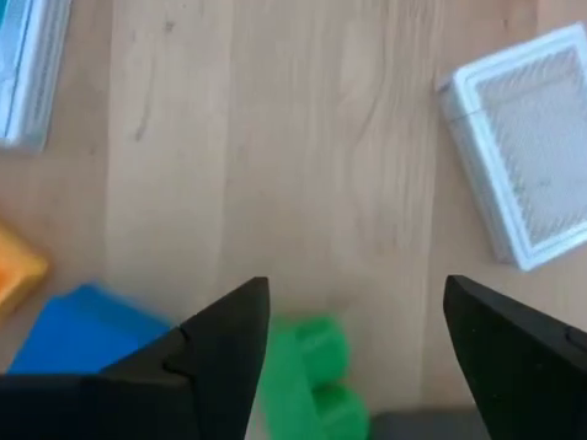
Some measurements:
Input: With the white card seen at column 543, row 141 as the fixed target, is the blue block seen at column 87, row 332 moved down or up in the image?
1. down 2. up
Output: 2
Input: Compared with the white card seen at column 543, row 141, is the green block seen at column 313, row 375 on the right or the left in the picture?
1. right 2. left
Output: 2
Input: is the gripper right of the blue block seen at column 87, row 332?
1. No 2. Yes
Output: 2
